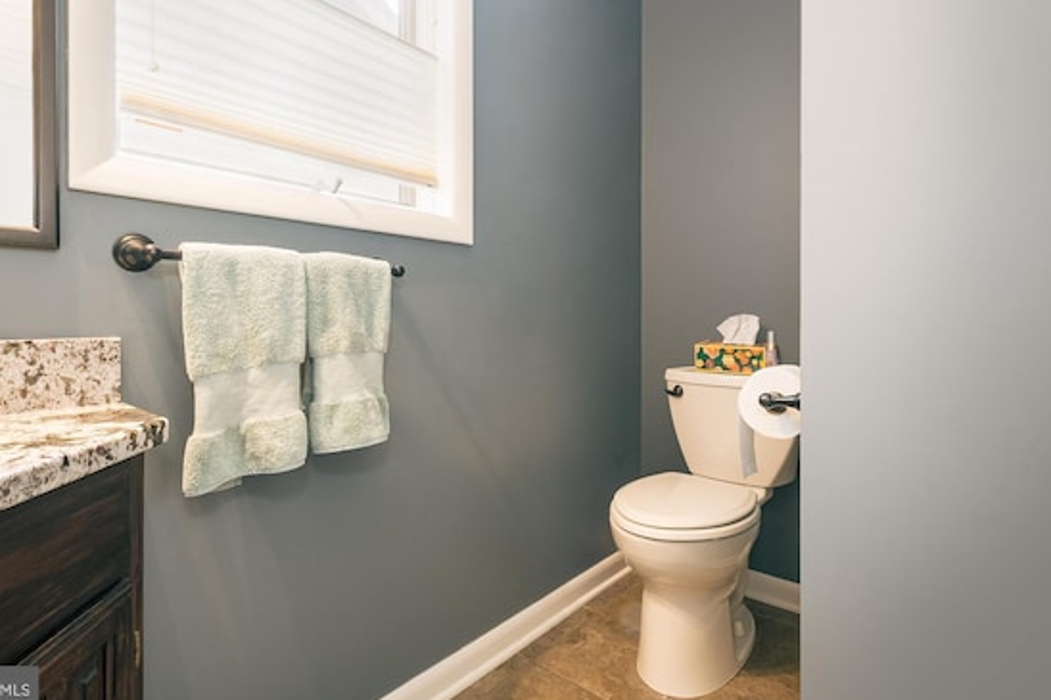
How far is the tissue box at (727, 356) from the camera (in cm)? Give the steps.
Edge pixels: (693, 358), (770, 362)
True span ~ 26.5 cm
Span in the image = sqrt((770 - 693)**2 + (362 - 358)**2) = 77 px
Focal length ~ 540 px
Depth = focal length * true span / span in the image = 540 * 26.5 / 77 = 185.8 cm
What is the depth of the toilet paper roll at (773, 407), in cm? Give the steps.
Edge pixels: (773, 365), (772, 439)
True span ~ 18.7 cm
Span in the image = sqrt((773 - 772)**2 + (439 - 365)**2) = 74 px
Depth = focal length * true span / span in the image = 540 * 18.7 / 74 = 136.5 cm
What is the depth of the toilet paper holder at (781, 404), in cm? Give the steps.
Edge pixels: (758, 402), (800, 402)
True span ~ 10.6 cm
Span in the image = 800 - 758 = 42 px
Depth = focal length * true span / span in the image = 540 * 10.6 / 42 = 136.3 cm
